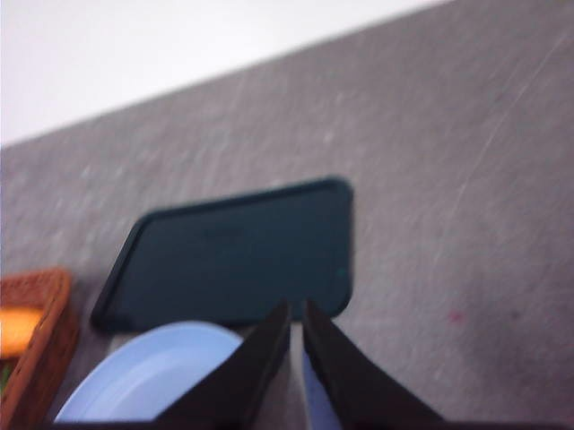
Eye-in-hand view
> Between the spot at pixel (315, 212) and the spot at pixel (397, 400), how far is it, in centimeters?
33.3cm or so.
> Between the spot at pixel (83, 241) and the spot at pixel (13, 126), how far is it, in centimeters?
50.3cm or so.
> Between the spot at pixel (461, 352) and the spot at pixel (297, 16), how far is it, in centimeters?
57.5cm or so.
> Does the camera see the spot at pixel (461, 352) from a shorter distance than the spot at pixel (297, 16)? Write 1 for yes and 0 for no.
1
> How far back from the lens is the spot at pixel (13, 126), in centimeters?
The spot at pixel (13, 126) sits about 84.7cm away.
